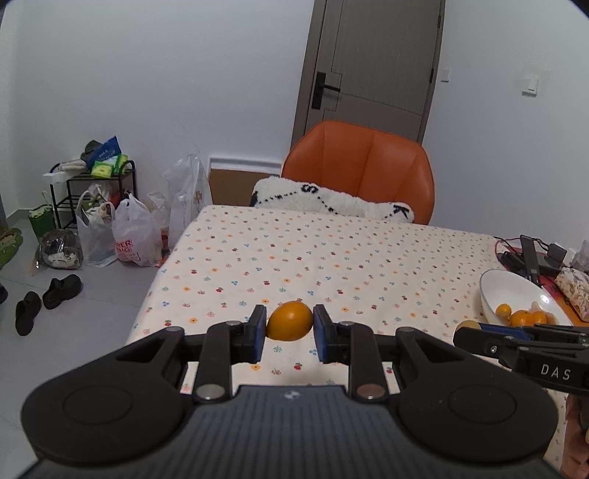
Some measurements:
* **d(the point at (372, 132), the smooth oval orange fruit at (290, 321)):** 850 mm
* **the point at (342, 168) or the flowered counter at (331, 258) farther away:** the point at (342, 168)
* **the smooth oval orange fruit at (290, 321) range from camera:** 142 mm
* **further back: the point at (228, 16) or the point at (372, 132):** the point at (228, 16)
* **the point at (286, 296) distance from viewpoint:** 302 mm
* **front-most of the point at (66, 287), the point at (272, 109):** the point at (66, 287)
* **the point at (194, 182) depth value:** 1404 mm
